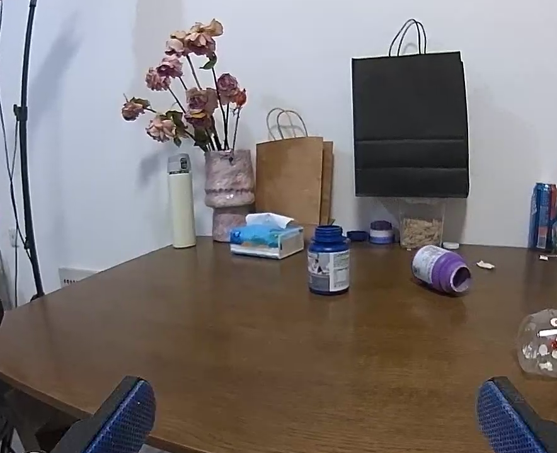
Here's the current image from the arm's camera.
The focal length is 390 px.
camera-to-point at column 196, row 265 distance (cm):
77.2
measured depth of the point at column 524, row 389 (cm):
27.3
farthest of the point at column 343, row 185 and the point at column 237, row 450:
point at column 343, row 185
